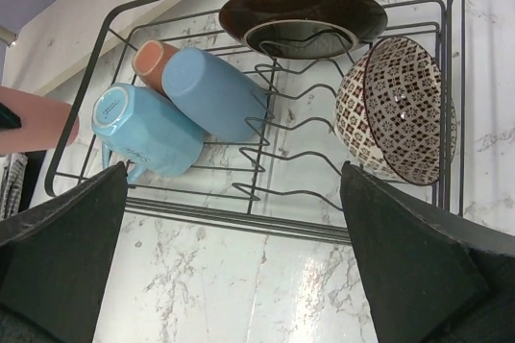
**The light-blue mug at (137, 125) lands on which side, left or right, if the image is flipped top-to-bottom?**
left

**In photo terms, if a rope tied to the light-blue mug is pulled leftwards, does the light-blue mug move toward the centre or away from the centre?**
away from the centre

